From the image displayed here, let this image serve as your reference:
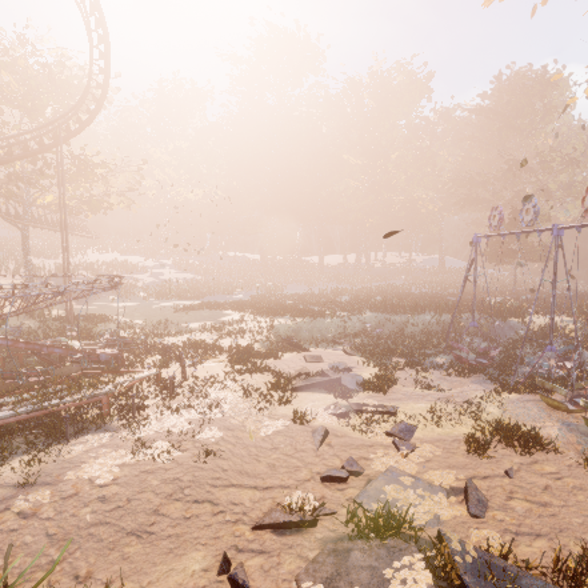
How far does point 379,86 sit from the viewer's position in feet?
229

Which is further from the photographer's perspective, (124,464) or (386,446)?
(386,446)

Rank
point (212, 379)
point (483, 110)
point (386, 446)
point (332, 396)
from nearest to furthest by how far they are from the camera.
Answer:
point (386, 446)
point (332, 396)
point (212, 379)
point (483, 110)

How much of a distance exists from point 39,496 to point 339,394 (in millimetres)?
9636

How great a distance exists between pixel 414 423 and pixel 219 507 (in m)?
6.62

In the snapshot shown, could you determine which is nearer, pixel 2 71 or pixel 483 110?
pixel 2 71

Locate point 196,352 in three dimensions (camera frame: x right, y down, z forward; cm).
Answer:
(-470, 287, 2074)

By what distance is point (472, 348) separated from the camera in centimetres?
2226

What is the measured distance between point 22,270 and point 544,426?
163ft

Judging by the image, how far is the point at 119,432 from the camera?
1158 cm

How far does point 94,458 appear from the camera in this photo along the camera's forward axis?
1011cm

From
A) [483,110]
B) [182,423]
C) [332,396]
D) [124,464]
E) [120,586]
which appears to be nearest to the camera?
[120,586]

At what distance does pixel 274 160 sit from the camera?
66360 mm

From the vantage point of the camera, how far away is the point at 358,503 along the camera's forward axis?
8.56m

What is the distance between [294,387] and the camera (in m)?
15.8

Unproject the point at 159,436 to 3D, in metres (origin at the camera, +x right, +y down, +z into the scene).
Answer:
(-3.56, 3.79, 11.28)

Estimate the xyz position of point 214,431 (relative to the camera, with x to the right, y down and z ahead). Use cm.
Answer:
(-216, 375, 1156)

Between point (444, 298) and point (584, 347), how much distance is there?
1928 centimetres

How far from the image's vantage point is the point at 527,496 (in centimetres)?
880

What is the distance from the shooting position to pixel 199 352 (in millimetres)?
21501

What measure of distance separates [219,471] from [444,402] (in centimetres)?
855

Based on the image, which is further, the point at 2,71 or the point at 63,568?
the point at 2,71

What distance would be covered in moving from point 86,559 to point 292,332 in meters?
19.6
